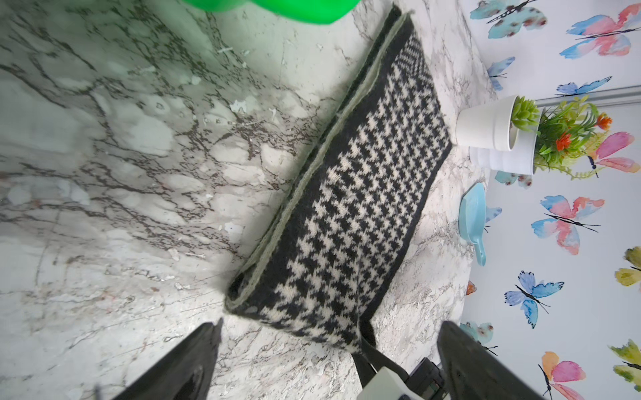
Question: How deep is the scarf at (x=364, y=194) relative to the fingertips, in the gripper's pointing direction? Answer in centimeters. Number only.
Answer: 16.8

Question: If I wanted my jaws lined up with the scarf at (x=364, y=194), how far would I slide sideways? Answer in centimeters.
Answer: right 4.7

